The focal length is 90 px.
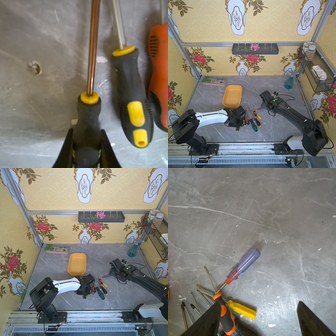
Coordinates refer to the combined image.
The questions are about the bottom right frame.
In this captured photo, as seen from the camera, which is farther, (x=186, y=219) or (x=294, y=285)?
(x=186, y=219)

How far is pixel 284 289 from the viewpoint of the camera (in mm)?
204

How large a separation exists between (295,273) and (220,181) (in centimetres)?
27.2

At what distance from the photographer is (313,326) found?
2.57 inches

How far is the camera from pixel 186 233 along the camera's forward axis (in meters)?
0.26

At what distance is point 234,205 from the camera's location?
0.754 ft

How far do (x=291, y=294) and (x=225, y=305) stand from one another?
0.15m

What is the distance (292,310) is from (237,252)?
0.17 meters

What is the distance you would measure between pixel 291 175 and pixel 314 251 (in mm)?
160

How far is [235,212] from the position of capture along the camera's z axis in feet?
0.75

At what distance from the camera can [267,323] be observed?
0.688ft

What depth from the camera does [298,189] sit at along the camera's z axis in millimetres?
200

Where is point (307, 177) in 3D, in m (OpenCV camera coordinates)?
(0.118, -0.148, 0.196)

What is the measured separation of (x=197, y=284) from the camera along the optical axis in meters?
0.25

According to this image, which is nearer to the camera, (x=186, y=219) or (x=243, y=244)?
(x=243, y=244)

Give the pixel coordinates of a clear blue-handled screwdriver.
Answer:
(246, 261)

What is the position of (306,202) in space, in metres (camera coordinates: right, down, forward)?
(0.116, -0.097, 0.196)
